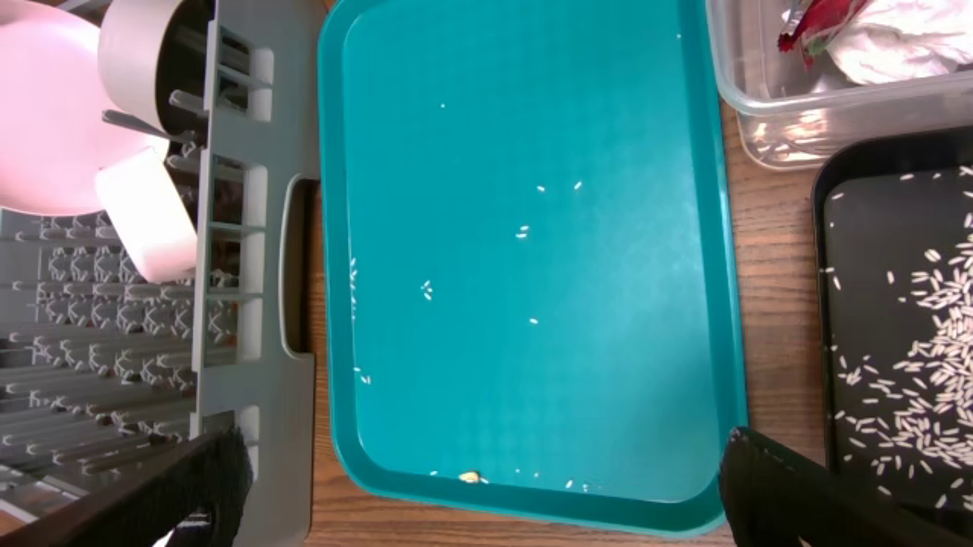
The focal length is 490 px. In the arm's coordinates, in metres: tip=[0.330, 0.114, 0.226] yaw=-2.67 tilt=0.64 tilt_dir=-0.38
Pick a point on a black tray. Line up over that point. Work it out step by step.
Black tray: pixel (909, 210)
Going straight down, the gripper lands at: (650, 343)
Gap right in the image ≈ 0.127 m
Gap up in the image ≈ 0.073 m
Image right, in the arm's axes = (cos(yaw), sin(yaw)) = (cos(-2.67), sin(-2.67)) = (-0.891, -0.454)
Image up, in the arm's axes = (-sin(yaw), cos(yaw)) = (0.454, -0.891)
Move = gap right × image right + gap up × image up = 0.127 × (-0.891, -0.454) + 0.073 × (0.454, -0.891) = (-0.080, -0.123) m
New position = tip + move = (0.330, 0.114) + (-0.080, -0.123) = (0.250, -0.009) m
Distance to move = √((-0.080)² + (-0.123)²) = 0.147 m
Lined up to begin with (within 0.02 m)? 0.147 ≥ 0.02, so no
